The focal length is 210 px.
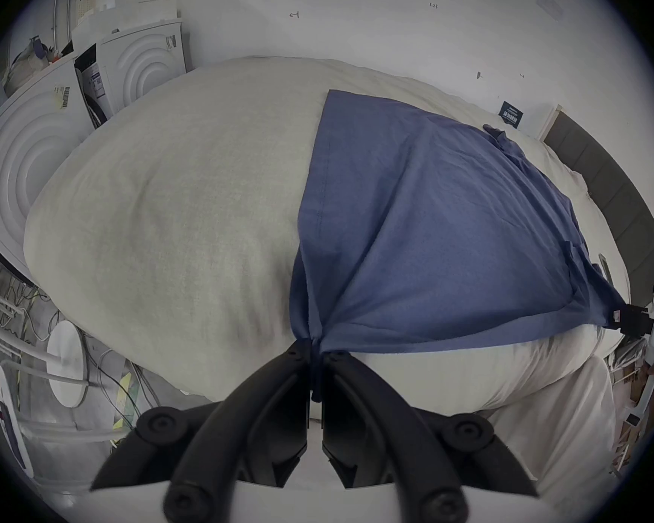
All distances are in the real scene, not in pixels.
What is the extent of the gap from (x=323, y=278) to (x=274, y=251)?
0.148 feet

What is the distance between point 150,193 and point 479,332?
367 millimetres

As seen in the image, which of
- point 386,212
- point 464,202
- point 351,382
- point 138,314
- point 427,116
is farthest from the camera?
point 427,116

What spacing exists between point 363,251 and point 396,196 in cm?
7.5

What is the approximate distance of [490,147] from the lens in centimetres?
33.3

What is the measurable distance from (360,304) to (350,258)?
39 mm

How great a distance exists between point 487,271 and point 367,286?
132mm

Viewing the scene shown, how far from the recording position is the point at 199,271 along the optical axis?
0.496 ft

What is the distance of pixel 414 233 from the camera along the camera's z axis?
0.619ft

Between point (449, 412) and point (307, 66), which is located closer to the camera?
point (449, 412)

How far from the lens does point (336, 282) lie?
0.160m

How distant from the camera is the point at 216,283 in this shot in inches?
5.87

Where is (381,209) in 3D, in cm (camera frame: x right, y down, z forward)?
(5.3, -5.0, 20.0)

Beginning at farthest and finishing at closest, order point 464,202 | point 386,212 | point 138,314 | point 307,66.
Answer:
point 307,66 → point 464,202 → point 386,212 → point 138,314

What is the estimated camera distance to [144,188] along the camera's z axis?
0.188 metres

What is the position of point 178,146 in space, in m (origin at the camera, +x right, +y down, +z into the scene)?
(-0.218, -0.168, 0.232)

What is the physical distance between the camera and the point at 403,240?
182 mm

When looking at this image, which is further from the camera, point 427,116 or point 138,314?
point 427,116

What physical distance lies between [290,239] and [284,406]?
0.434 feet

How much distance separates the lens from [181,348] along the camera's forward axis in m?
0.126

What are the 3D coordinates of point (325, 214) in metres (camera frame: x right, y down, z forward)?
(-0.001, -0.042, 0.192)

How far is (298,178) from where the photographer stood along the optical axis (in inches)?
8.38

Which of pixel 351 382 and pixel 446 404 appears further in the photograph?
pixel 446 404
